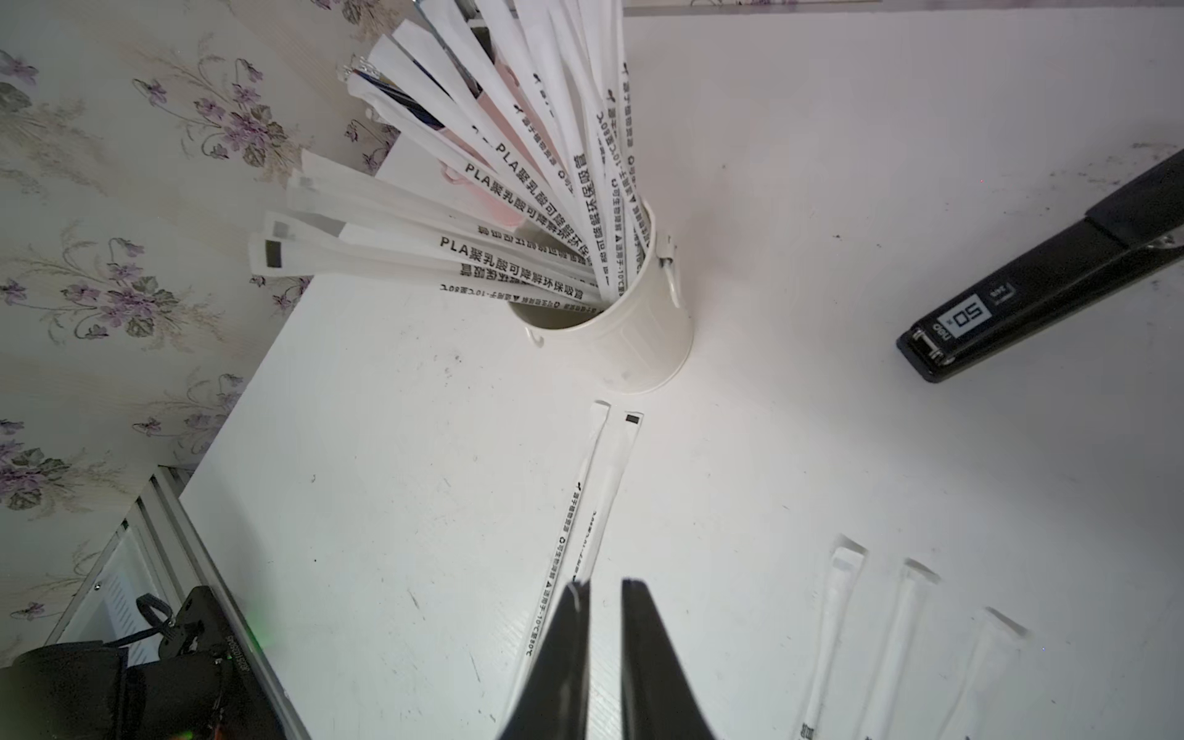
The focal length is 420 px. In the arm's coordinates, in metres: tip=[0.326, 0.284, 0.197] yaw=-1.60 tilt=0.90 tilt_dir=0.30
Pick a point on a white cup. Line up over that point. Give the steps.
White cup: pixel (631, 345)
Going straight down, the gripper lands at: (714, 566)
Gap right in the image ≈ -0.027 m
Gap up in the image ≈ 0.113 m
Image right, in the arm's axes = (cos(yaw), sin(yaw)) = (cos(-1.60), sin(-1.60)) = (-0.029, -1.000)
Image up, in the arm's axes = (-sin(yaw), cos(yaw)) = (1.000, -0.029)
Move = gap right · image right + gap up · image up = -0.027 · (-0.029, -1.000) + 0.113 · (1.000, -0.029) = (0.114, 0.024) m
Goal = tip + move = (0.326, 0.284) + (0.114, 0.024) = (0.440, 0.308) m
Distance to move = √(0.114² + 0.024²) = 0.116 m
Lined up before moving (within 0.02 m)? 0.116 ≥ 0.02, so no
